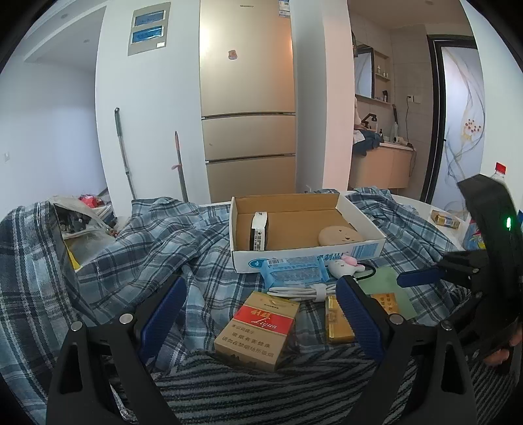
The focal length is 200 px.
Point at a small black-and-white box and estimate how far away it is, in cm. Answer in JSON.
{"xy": [259, 230], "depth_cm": 25.6}
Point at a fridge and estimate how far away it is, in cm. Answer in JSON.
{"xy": [248, 98], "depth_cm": 91.9}
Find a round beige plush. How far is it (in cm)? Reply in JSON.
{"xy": [340, 236], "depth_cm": 32.1}
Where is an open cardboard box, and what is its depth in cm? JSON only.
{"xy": [360, 214], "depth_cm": 35.0}
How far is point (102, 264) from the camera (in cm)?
19.7
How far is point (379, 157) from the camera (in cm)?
134.5
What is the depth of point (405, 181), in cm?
155.3
